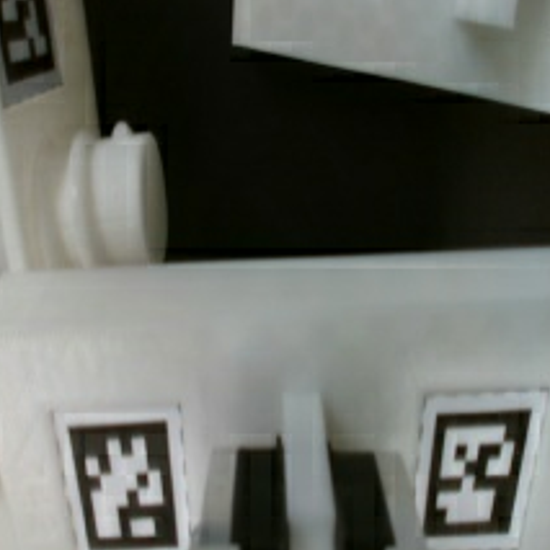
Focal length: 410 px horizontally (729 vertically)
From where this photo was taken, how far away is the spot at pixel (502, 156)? Approximately 5.1 inches
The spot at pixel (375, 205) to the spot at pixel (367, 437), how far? Approximately 2.6 inches
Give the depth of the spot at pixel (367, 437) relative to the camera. Approximately 3.0 inches
